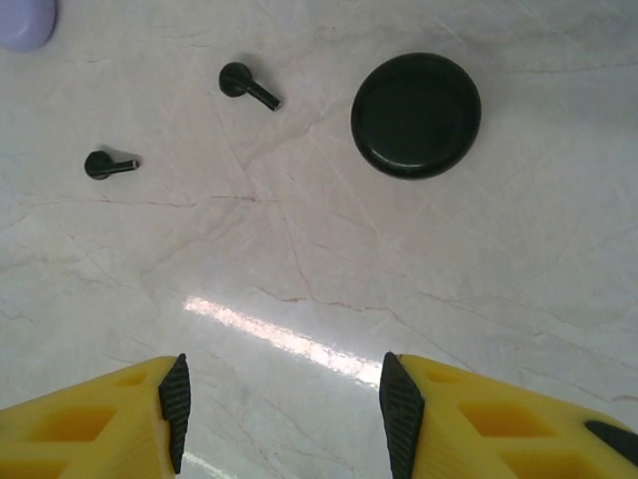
How far left or right, up or down, and forward or back must the fingertips move to reach the black case @ column 416, row 115?
[A] 2 inches left / 1 inch down / 4 inches forward
[B] 2 inches left / 1 inch up / 4 inches forward
[C] 2 inches right / 1 inch down / 4 inches forward
[D] 2 inches right / 1 inch up / 4 inches forward
=> D
left or right for the lavender case @ column 17, row 3
[A] right
[B] left
=> B
How much does the wrist need to advance for the fingertips to be even with the lavender case @ column 17, row 3?
[A] 5 inches
[B] 8 inches
=> B
